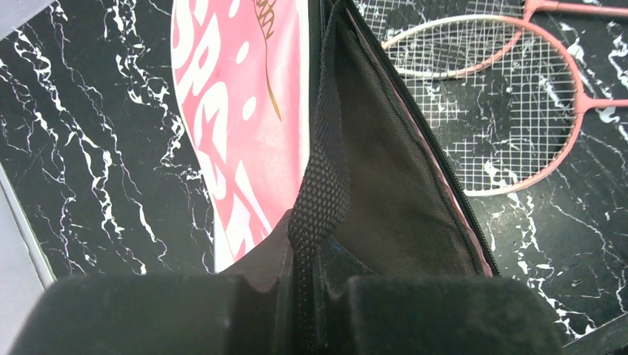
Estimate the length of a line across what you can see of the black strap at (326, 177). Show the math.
Physical size ≈ 1.6 cm
Opposite edges: (304, 174), (349, 182)
Apparent size = √((349 − 304)² + (182 − 174)²) = 46 px
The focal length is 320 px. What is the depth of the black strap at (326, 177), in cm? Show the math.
Distance from the camera = focal length × physical size ÷ apparent size = 320 × 1.6 ÷ 46 = 11.1 cm
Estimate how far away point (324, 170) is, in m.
0.107
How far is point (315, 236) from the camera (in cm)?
10.7
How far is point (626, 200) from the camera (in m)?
0.331
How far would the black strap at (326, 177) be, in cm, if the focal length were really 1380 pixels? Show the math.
Distance from the camera = focal length × physical size ÷ apparent size = 1380 × 1.6 ÷ 46 = 48.0 cm
